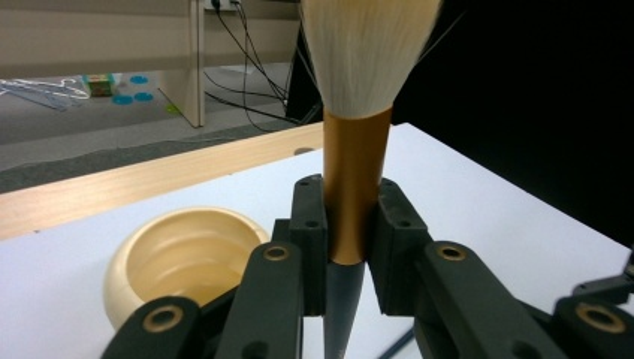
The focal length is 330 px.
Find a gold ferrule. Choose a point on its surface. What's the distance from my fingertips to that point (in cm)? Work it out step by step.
Where the fingertips would meet: at (344, 201), depth ≈ 11.4 cm
Gold ferrule: at (355, 136), depth ≈ 7.7 cm
Ahead = object depth - fingertip depth = 7.7 - 11.4 = -3.7 cm
Right of the fingertips ≈ -0.1 cm
Down from the fingertips ≈ -1.8 cm
Distance = sqrt(ahead^2 + right^2 + down^2) = sqrt((-3.7)^2 + (-0.1)^2 + (-1.8)^2) = 4.1 cm
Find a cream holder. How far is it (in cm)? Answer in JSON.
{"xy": [181, 258], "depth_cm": 23.9}
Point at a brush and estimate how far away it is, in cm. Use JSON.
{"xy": [367, 35], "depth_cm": 6.3}
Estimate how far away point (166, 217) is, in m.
0.217
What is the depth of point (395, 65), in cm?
6.8
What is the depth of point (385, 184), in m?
0.105
